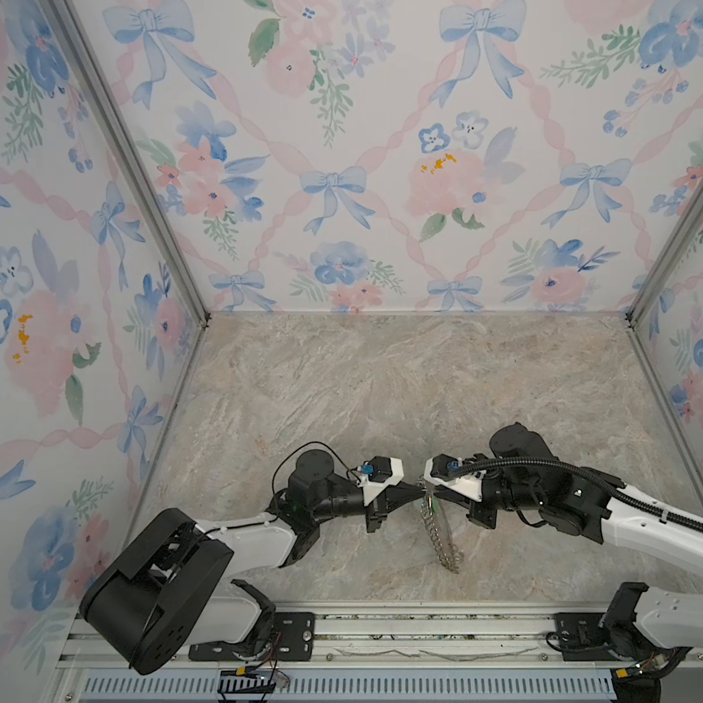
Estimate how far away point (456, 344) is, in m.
1.171
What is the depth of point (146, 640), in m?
0.412
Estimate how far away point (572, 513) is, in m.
0.566
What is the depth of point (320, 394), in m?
1.075
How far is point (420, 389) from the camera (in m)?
1.088
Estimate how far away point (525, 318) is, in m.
1.237
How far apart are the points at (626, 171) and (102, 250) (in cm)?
106.4
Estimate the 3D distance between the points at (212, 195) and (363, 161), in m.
0.343
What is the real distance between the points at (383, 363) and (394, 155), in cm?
47.4
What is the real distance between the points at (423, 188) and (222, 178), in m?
0.431
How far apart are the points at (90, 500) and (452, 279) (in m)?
0.919
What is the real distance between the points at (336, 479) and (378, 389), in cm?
42.5
